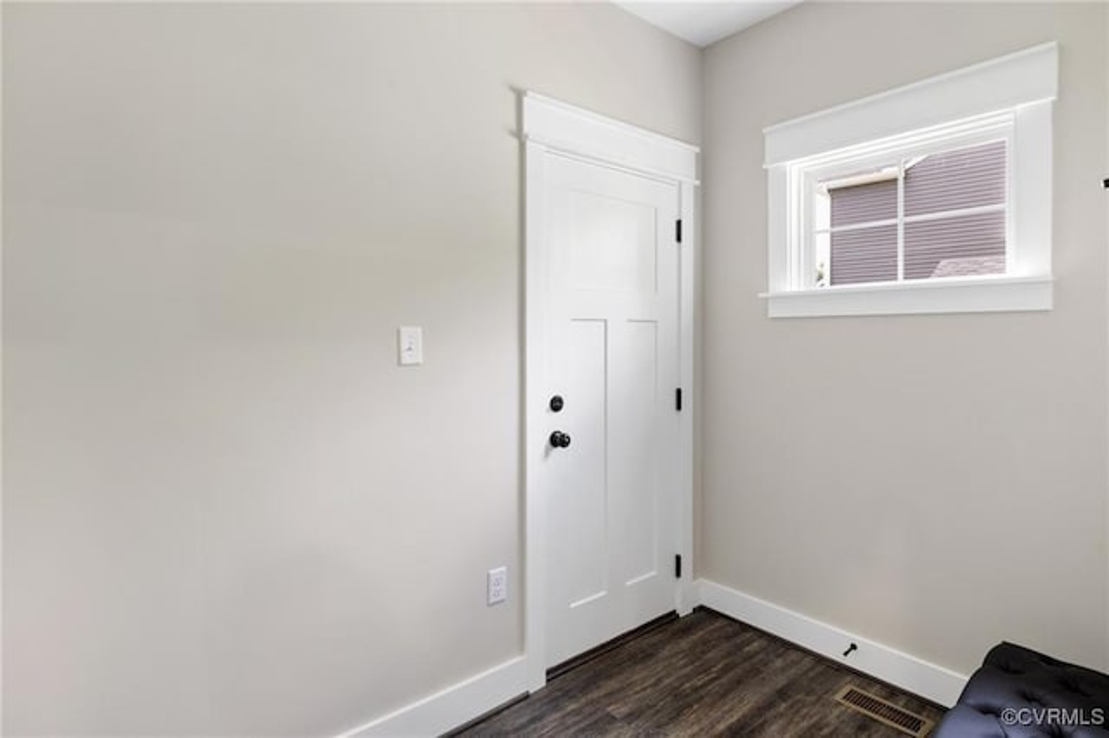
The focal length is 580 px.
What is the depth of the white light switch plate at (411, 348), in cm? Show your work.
Edge pixels: (409, 326), (409, 366)
Real size ≈ 12.6 cm
Size in the image = 366 - 326 = 40 px
Depth = focal length * real size / size in the image = 580 * 12.6 / 40 = 182.7 cm
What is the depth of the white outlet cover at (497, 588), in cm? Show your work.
Edge pixels: (497, 567), (497, 604)
Real size ≈ 13.1 cm
Size in the image = 604 - 567 = 37 px
Depth = focal length * real size / size in the image = 580 * 13.1 / 37 = 205.4 cm
